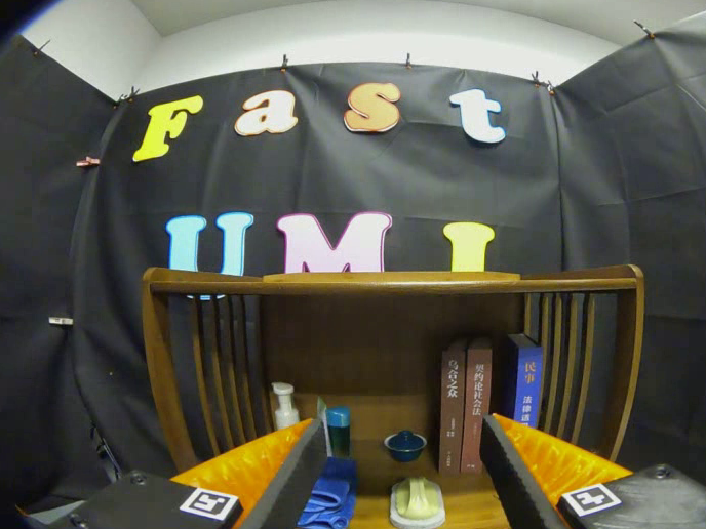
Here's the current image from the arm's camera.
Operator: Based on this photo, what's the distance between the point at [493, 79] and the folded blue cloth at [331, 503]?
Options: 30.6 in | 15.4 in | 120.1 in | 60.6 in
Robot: 60.6 in
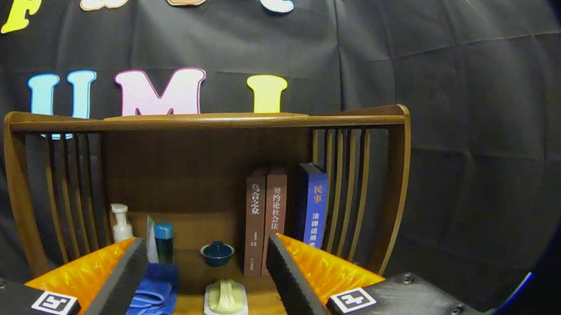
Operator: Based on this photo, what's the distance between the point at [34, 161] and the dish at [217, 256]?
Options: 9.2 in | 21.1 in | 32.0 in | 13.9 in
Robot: 32.0 in
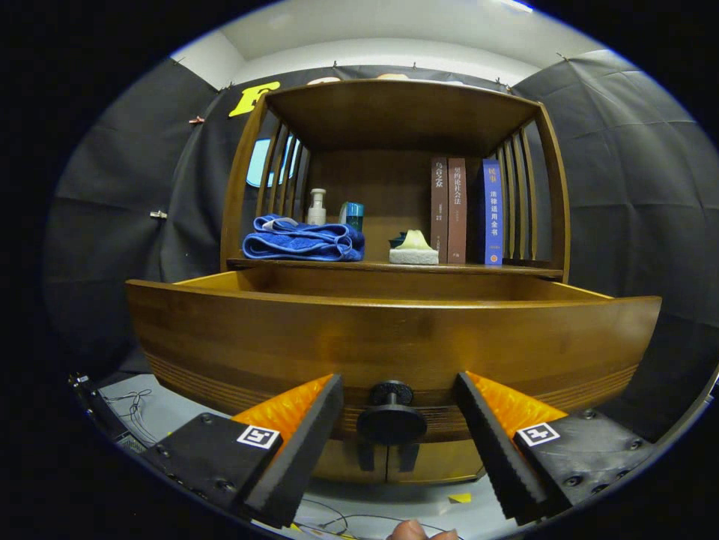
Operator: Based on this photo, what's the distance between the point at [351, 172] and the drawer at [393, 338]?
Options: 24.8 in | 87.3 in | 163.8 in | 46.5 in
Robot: 24.8 in
